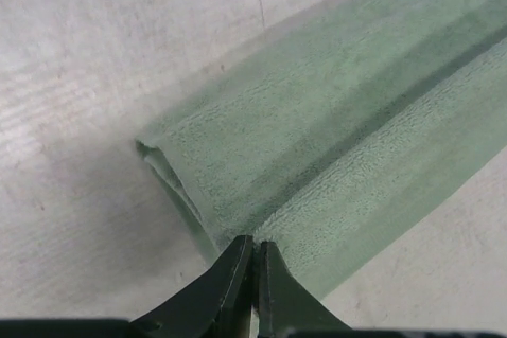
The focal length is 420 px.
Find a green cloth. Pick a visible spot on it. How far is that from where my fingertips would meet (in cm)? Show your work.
Where the fingertips would meet: at (255, 248), depth ≈ 14.9 cm
Green cloth: at (333, 138), depth ≈ 20.8 cm
Ahead = object depth − fingertip depth = 20.8 − 14.9 = 5.9 cm
Right of the fingertips ≈ 3.7 cm
Down from the fingertips ≈ -4.8 cm
Total distance = √(ahead² + right² + down²) = √(5.9² + 3.7² + (-4.8)²) = 8.5 cm
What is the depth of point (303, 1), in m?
0.222
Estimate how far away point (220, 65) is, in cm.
20.7
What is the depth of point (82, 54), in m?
0.181
